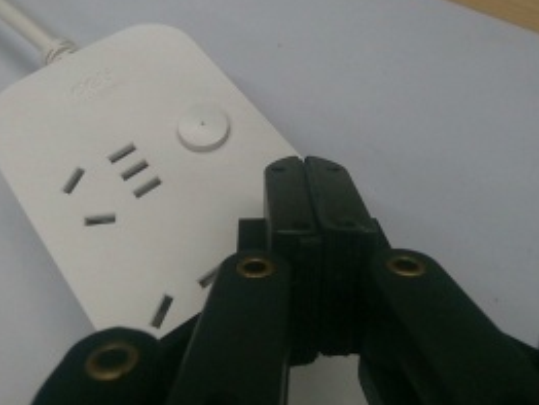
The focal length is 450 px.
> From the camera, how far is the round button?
Looks like 0.123 m.
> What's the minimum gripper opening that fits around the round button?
I'd say 0.014 m.
